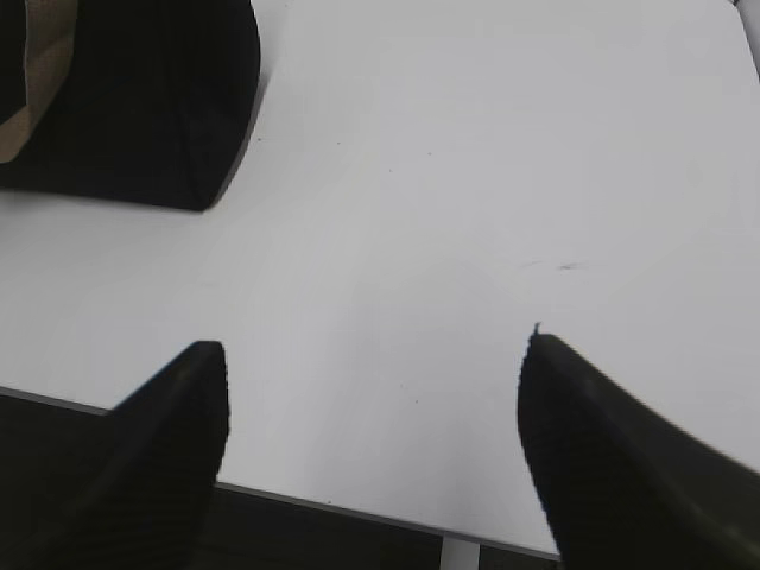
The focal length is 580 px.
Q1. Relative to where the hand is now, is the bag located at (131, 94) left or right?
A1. Left

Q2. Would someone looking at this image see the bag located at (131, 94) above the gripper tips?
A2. Yes

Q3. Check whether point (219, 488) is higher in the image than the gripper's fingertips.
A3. No

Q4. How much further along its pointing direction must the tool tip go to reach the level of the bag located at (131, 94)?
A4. 0.264 metres

